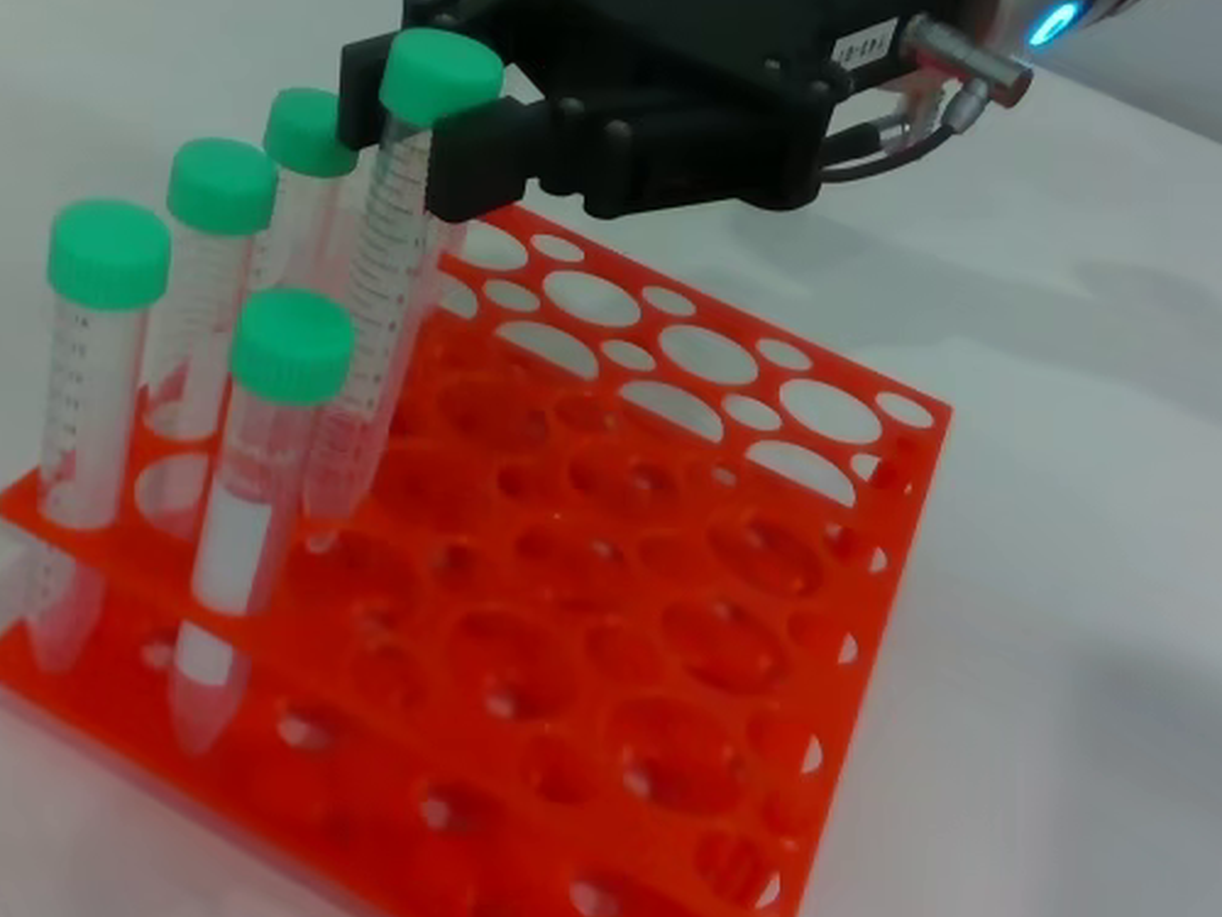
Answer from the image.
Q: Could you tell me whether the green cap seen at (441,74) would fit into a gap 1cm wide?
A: No.
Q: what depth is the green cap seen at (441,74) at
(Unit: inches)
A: That's 10.7in.
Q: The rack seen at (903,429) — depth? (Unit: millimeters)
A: 403mm.
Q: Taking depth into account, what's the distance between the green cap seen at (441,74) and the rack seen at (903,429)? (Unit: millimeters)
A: Looks like 192mm.
